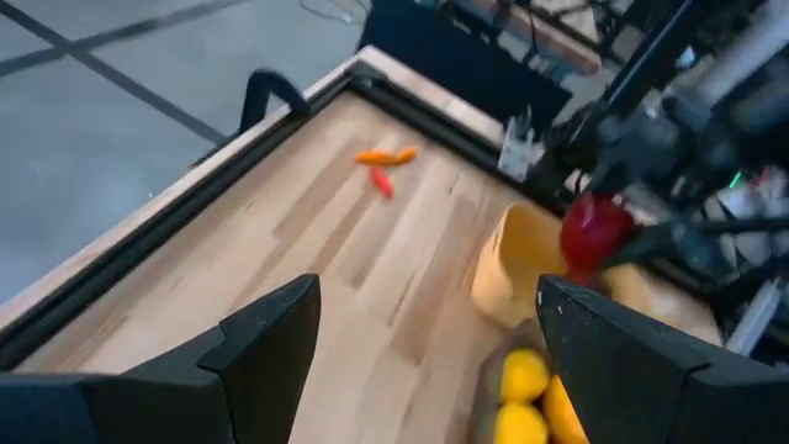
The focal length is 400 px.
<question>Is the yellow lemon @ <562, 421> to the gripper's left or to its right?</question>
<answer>Right.</answer>
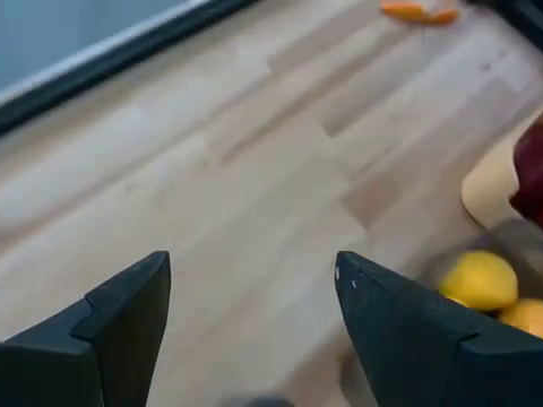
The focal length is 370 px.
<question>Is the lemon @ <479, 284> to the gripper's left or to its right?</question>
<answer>Right.</answer>
